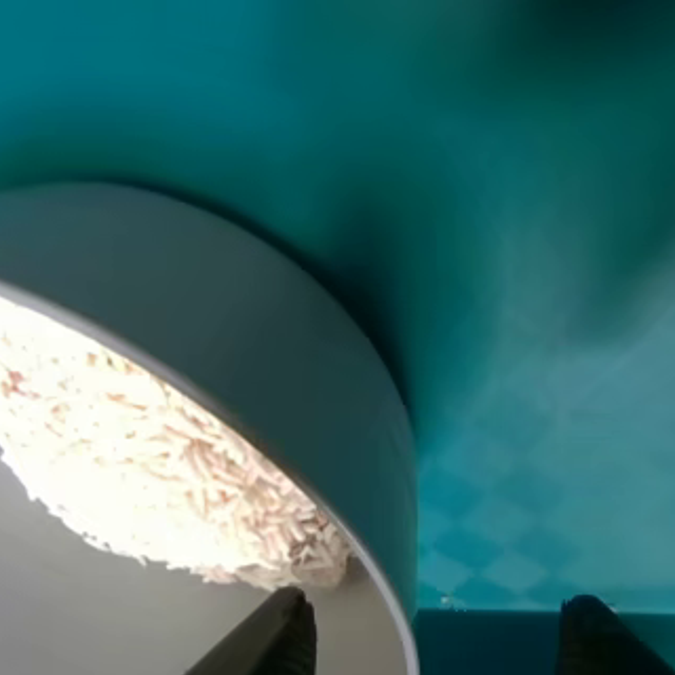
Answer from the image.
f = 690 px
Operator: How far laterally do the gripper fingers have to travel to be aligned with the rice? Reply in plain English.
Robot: Measured left/right from the fingertips, the rice sits 6.2 centimetres to the left.
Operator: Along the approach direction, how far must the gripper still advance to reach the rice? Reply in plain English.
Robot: Counting only the direction the gripper points, the rice is ahead of the jaw tips by 4.3 centimetres.
